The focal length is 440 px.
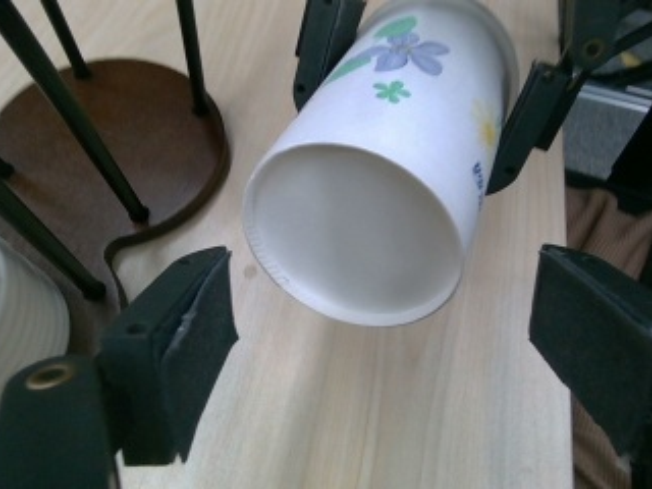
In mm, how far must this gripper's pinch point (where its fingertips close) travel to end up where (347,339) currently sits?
85

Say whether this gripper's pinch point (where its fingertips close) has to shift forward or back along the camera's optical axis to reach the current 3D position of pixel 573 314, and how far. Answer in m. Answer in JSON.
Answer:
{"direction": "back", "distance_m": 0.030}

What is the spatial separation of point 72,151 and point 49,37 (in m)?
0.093

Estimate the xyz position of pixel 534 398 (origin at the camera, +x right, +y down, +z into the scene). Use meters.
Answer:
(0.090, 0.066, 0.186)

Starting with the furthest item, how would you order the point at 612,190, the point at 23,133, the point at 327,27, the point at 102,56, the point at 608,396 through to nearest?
the point at 612,190 > the point at 102,56 > the point at 23,133 > the point at 327,27 > the point at 608,396

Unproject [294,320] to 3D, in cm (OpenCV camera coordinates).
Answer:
(-1.3, 3.3, 19.2)

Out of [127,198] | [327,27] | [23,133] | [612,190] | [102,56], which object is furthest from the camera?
[612,190]

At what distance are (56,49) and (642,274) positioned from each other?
391mm

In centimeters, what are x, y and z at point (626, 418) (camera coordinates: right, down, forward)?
(4.7, 2.7, 6.7)

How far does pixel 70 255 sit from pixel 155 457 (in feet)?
0.353

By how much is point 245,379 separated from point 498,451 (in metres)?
0.106

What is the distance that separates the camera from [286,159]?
0.094 meters

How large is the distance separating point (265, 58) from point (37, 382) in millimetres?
236

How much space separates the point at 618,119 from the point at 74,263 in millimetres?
1448

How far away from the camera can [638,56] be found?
1.367 meters

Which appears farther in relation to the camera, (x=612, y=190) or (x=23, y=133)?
(x=612, y=190)

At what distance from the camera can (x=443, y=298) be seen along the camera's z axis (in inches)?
3.97

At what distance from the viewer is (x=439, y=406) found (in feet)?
0.595

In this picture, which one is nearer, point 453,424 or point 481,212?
point 453,424

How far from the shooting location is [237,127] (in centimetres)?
23.5

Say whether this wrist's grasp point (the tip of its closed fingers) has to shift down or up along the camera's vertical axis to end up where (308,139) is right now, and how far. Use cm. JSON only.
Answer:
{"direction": "up", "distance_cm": 2.8}

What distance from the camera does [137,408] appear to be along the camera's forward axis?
66 mm

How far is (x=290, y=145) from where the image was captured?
9.1cm

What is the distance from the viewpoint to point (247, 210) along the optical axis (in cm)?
10.6

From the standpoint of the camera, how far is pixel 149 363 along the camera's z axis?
0.064m

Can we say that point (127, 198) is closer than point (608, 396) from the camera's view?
No

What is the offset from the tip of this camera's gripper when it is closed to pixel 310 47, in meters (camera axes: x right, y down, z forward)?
(-0.019, -0.067, 0.023)
